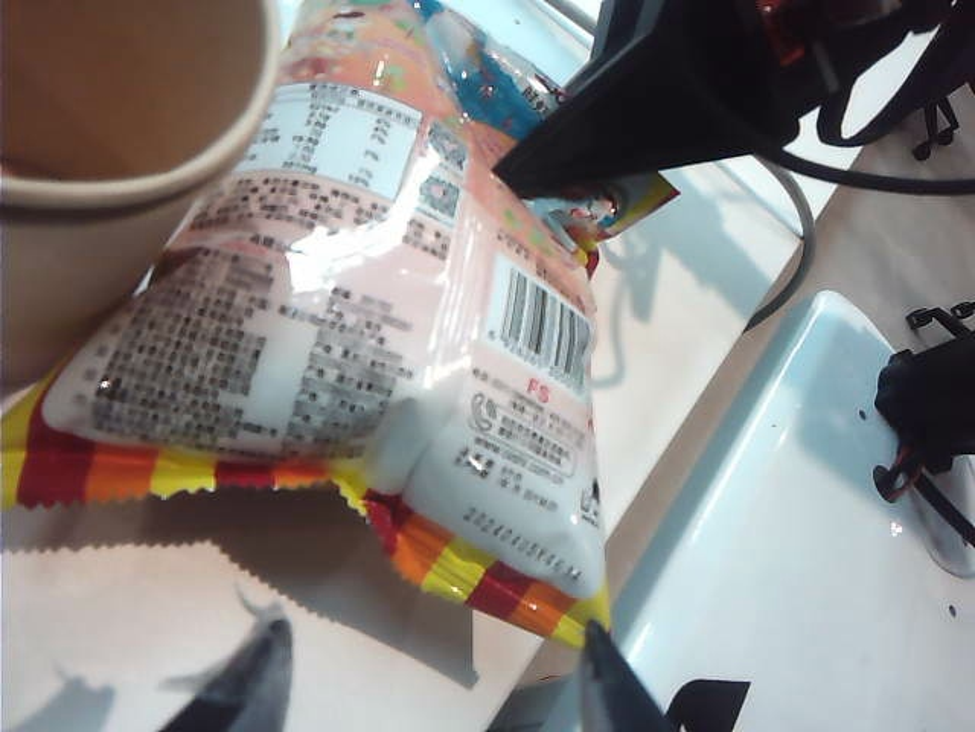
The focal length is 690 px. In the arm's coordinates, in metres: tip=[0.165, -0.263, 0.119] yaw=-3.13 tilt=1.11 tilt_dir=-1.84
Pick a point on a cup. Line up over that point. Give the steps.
Cup: pixel (133, 99)
Spot straight below the gripper: (261, 695)
Gap right in the picture ≈ -0.062 m
Gap up in the picture ≈ 0.103 m
Picture right, in the arm's axes = (cos(yaw), sin(yaw)) = (cos(-3.13), sin(-3.13)) = (-1.000, -0.012)
Picture up, in the arm's axes = (-sin(yaw), cos(yaw)) = (0.012, -1.000)
Move = gap right × picture right + gap up × picture up = -0.062 × (-1.000, -0.012) + 0.103 × (0.012, -1.000) = (0.063, -0.102) m
Goal = tip + move = (0.165, -0.263) + (0.063, -0.102) = (0.228, -0.365) m
Length of the move = √(0.063² + (-0.102)²) = 0.120 m
Lined up before the move (within 0.02 m)? 0.120 ≥ 0.02, so no
